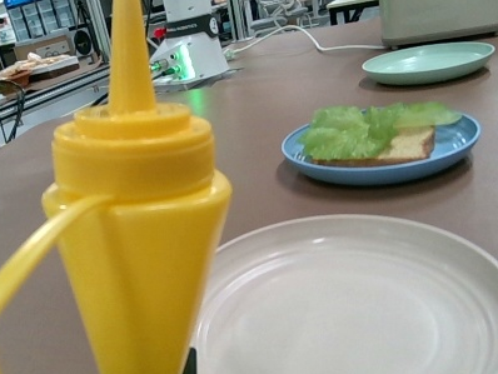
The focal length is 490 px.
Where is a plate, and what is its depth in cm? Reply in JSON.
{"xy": [370, 327], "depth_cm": 28.4}
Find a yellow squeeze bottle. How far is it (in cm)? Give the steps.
Pixel: (138, 254)
Endpoints: (64, 261), (226, 213)
Size in the image = √((226 - 64)² + (261 - 213)²) = 169 px
Real size ≈ 3.6 cm
Depth = focal length · real size / size in the image = 490 · 3.6 / 169 = 10.4 cm
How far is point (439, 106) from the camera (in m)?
0.510
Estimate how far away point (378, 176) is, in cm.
44.1
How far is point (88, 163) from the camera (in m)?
0.095
